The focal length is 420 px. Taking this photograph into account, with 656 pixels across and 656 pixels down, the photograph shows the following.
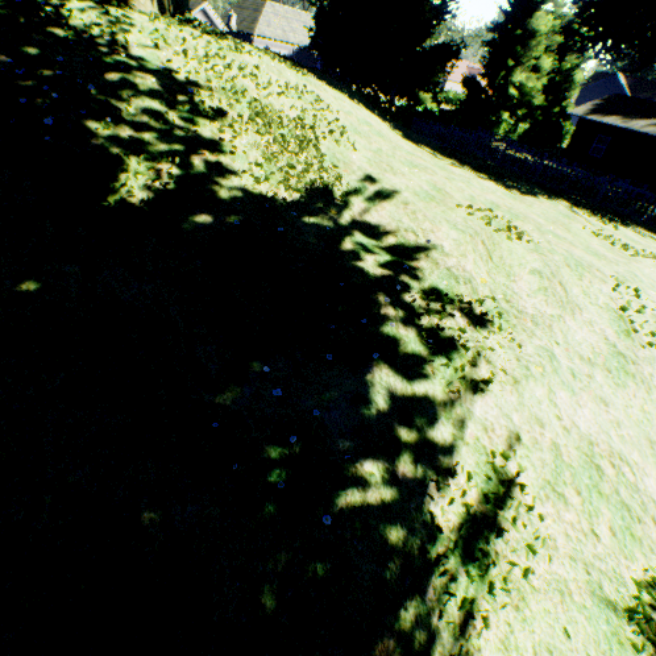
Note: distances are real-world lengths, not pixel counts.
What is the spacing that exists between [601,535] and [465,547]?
1778 mm

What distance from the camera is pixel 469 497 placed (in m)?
4.40

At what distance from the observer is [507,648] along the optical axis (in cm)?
377

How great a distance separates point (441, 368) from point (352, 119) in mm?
7621

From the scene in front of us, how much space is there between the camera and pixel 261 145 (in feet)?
22.8

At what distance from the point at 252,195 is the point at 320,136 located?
2.88 metres

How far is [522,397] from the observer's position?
5.27 m

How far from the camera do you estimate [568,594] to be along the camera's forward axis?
4.20m

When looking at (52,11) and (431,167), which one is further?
(431,167)

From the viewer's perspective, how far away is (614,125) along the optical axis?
101ft

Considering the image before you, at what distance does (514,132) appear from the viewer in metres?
37.4

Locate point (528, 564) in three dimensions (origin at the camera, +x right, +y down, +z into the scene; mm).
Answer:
(1940, 2265, 4289)

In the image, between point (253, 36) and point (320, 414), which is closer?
point (320, 414)

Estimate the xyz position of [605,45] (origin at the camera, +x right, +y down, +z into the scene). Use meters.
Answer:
(19.36, -19.89, 28.07)

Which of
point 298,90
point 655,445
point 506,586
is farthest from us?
point 298,90

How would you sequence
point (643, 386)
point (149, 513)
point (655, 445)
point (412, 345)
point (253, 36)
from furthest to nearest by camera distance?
point (253, 36) > point (643, 386) > point (655, 445) > point (412, 345) > point (149, 513)

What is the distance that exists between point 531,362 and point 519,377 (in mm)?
375

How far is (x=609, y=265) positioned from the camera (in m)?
8.23

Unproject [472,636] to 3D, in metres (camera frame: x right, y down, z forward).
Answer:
(1.21, 2.59, 3.80)

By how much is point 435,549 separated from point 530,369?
267 cm

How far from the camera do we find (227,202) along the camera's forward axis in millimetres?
5874

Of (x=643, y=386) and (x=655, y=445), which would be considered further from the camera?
(x=643, y=386)

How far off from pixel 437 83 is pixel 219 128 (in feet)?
124
